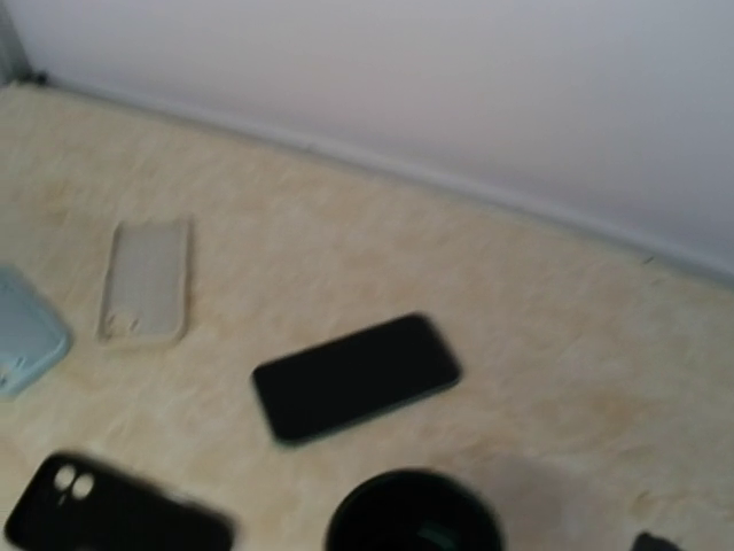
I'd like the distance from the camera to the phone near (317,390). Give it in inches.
16.5
